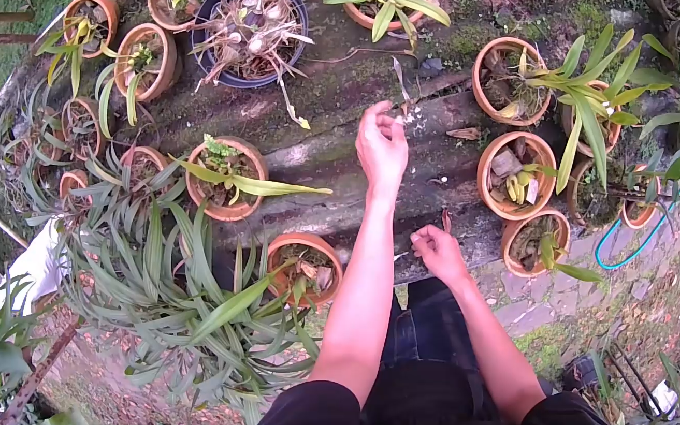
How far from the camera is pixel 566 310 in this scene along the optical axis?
4.482 feet

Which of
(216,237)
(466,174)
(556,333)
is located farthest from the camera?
(556,333)

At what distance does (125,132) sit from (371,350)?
0.665m

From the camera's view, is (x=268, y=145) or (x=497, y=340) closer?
(x=497, y=340)

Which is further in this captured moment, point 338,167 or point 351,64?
point 338,167

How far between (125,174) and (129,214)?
83mm

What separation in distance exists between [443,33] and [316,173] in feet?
1.186

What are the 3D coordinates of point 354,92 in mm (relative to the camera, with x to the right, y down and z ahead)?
(27, -218, 551)

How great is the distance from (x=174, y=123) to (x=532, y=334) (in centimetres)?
185.3

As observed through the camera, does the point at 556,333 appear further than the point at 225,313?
Yes

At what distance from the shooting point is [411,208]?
23.74 inches

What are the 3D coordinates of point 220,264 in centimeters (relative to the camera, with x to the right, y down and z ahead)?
(-23.2, 10.4, 58.8)

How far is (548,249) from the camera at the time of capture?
0.467 metres

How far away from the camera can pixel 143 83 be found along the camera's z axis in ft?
1.566

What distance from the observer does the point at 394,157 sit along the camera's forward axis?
0.452 m

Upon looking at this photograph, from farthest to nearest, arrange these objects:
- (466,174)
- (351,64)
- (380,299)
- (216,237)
(216,237) → (466,174) → (351,64) → (380,299)

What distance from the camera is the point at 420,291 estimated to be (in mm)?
776

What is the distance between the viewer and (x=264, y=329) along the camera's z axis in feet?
1.591

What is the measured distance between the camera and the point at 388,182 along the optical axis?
1.470 feet

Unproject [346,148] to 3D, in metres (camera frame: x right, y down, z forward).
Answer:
(0.012, -0.118, 0.580)

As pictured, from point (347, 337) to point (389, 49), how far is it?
482 millimetres

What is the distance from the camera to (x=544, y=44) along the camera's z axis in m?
0.478

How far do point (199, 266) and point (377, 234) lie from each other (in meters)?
0.274
